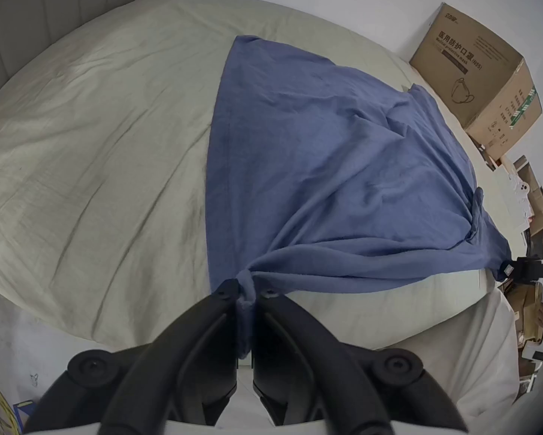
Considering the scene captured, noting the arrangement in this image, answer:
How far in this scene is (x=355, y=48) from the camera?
53.4cm

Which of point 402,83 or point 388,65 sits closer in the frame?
point 402,83

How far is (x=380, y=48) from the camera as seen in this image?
2.417 feet

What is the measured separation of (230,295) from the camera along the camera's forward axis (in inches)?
3.67

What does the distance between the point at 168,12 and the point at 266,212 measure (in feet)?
2.047

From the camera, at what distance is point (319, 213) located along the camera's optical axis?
0.185 m

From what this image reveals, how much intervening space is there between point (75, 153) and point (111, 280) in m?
0.135

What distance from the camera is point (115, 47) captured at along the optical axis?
0.734 ft

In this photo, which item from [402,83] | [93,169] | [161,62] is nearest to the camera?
[93,169]

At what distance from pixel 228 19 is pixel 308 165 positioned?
1.659 ft

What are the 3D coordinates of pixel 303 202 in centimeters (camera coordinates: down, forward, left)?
(-1.3, 18.6, -2.8)

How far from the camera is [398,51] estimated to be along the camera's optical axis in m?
0.833

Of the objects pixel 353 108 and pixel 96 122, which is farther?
pixel 353 108

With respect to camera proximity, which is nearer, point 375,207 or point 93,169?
point 93,169

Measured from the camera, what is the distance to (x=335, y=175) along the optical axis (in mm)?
203

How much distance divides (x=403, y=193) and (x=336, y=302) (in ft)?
0.515

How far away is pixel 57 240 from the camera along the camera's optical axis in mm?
108

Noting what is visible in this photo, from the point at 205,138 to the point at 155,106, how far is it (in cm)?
7.8

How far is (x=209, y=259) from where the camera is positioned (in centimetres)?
14.8

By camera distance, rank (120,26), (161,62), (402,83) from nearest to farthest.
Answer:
1. (161,62)
2. (120,26)
3. (402,83)

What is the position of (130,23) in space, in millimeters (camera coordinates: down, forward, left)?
(-464, 280, 327)

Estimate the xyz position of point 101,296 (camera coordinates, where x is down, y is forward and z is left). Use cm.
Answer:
(5.8, 10.9, 11.3)

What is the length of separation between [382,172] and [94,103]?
35.9 cm
